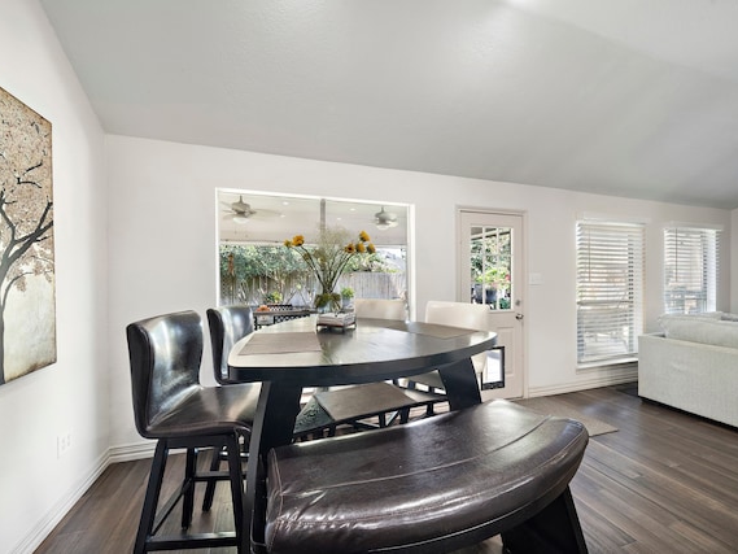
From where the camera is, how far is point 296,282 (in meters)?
3.00

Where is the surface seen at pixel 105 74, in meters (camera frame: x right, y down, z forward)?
(-1.57, -1.21, 1.91)

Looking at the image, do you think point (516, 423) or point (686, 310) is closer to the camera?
point (516, 423)

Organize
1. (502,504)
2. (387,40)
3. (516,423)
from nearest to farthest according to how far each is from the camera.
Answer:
(502,504)
(516,423)
(387,40)

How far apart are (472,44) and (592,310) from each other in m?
3.39

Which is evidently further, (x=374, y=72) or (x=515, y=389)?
(x=515, y=389)

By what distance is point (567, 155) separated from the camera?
3.20 m

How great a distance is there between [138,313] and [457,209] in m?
2.91

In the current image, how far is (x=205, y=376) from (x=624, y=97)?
3.90 metres

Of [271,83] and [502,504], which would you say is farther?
[271,83]

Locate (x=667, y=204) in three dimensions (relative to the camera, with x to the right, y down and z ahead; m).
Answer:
(3.85, -0.94, 4.42)

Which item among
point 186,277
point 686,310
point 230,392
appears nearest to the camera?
point 230,392

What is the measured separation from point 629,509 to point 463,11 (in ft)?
9.47

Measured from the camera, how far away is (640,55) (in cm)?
226

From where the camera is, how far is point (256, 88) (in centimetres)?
214

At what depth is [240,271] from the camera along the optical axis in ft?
9.21

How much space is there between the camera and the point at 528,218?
363 centimetres

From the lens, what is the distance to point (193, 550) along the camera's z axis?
1.53 meters

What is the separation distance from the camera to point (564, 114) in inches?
106

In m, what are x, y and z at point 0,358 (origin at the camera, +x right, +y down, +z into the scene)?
(-1.49, 0.33, 1.29)

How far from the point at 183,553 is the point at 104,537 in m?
0.41

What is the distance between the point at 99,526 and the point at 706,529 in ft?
10.0

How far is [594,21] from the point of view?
199 centimetres
